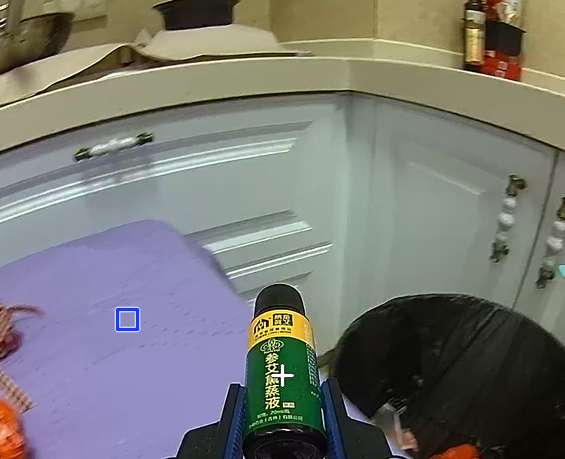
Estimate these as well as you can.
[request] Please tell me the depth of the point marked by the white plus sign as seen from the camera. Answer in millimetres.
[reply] About 105 millimeters from the camera.
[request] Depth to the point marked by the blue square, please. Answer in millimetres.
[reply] It's about 269 millimeters away.
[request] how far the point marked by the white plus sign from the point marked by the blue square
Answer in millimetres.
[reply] Roughly 204 millimeters.
